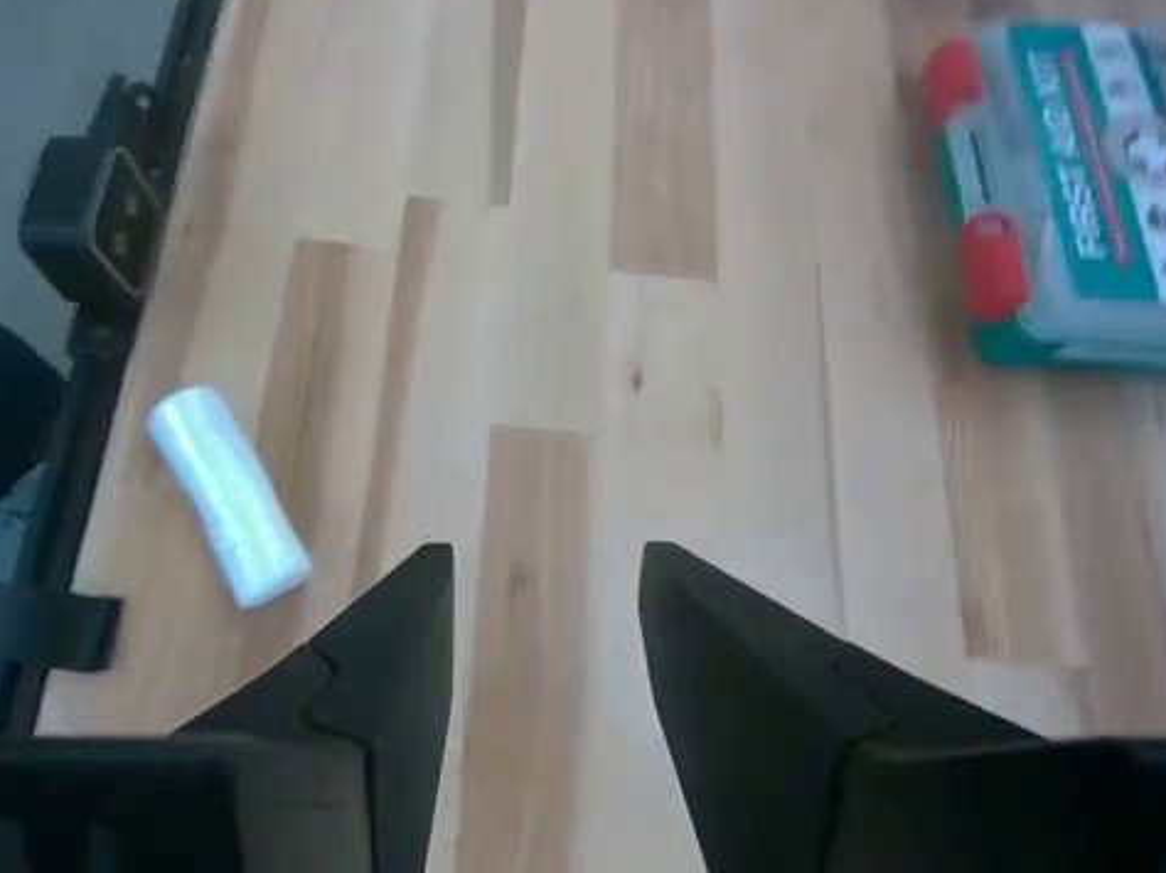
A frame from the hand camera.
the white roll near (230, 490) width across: 3 centimeters
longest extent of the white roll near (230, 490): 8 centimeters
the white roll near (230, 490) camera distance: 27 centimeters
